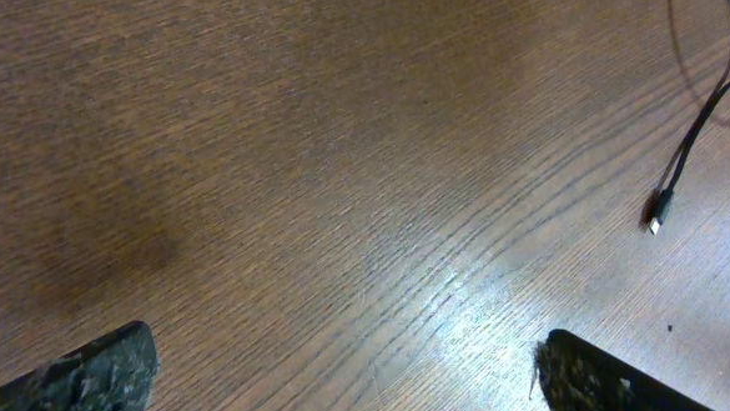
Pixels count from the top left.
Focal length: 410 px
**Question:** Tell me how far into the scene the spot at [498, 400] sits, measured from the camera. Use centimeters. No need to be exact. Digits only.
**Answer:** 19

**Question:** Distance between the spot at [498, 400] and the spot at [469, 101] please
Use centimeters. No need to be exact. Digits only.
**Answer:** 13

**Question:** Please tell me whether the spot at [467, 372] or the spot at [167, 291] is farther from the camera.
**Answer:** spot at [467, 372]

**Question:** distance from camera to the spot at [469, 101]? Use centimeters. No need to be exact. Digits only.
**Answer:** 17

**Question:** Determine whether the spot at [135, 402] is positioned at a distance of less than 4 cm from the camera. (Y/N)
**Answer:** N

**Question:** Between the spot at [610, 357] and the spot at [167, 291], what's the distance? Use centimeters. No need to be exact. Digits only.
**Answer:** 11

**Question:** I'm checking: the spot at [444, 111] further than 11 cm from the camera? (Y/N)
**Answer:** Y

